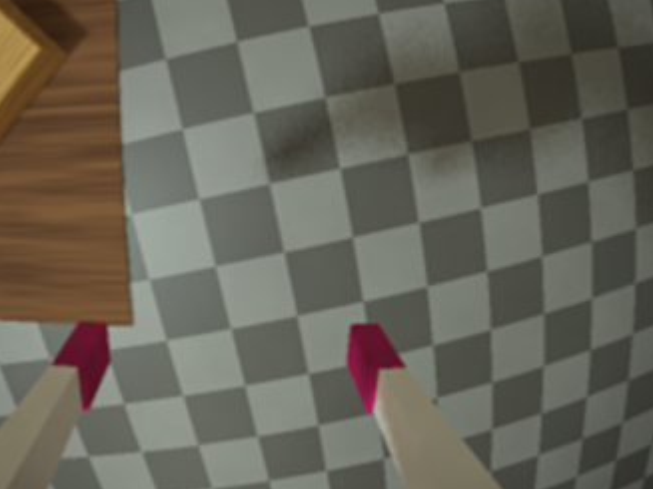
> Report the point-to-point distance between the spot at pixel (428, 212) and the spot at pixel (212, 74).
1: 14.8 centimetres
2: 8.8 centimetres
1
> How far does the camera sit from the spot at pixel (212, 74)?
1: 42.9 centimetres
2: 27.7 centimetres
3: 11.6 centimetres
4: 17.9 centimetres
2
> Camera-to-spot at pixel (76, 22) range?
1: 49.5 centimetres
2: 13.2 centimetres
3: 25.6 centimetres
3
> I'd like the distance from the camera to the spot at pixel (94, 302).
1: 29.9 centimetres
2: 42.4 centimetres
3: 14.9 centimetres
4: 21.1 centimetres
1
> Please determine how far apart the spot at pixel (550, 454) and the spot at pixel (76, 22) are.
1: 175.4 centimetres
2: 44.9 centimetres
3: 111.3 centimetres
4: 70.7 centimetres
2
